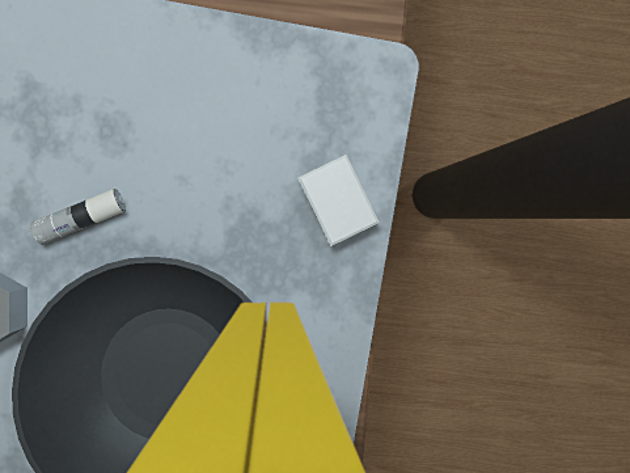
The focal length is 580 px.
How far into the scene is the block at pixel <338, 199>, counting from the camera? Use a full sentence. The range from the camera to the block at pixel <338, 199> is 31.9 centimeters.
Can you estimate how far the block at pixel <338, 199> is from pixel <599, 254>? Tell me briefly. Straight-line distance, pixel <599, 254> to the block at pixel <338, 199>: 95.8 centimeters.
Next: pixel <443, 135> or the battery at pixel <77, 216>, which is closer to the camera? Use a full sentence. Between pixel <443, 135> and the battery at pixel <77, 216>, the one more in the foreground is the battery at pixel <77, 216>.
